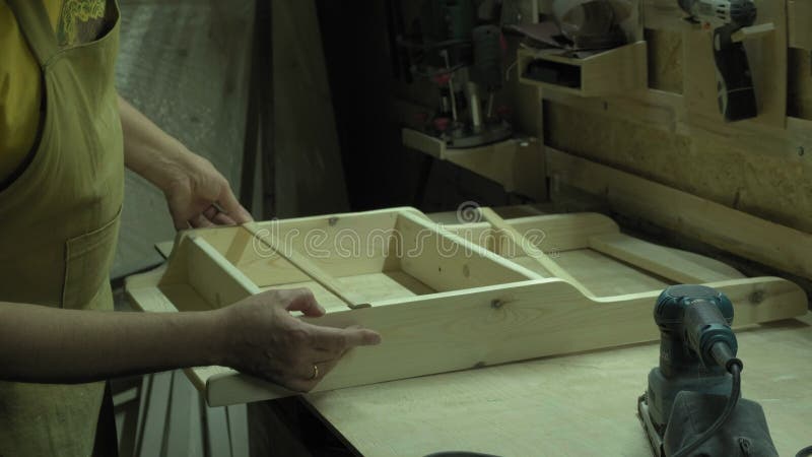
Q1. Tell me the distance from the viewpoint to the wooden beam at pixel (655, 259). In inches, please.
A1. 82.6 in

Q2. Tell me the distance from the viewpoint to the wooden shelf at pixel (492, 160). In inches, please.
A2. 97.9 in

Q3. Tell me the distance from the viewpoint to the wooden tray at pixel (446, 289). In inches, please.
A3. 80.3 in

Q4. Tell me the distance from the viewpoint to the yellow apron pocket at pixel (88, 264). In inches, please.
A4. 71.8 in

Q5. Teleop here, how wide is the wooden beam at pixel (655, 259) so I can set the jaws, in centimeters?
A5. 3.7 cm

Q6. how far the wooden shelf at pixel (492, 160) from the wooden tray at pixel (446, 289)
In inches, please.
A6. 19.4 in

